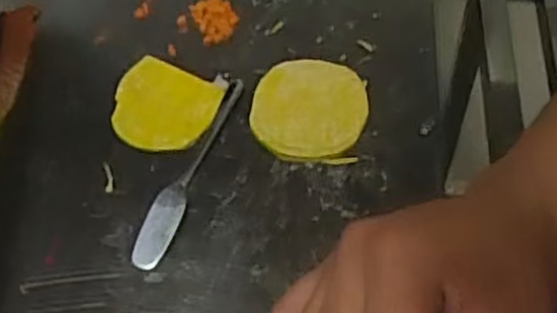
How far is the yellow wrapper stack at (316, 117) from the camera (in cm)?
47.7
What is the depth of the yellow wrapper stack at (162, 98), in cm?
47.3
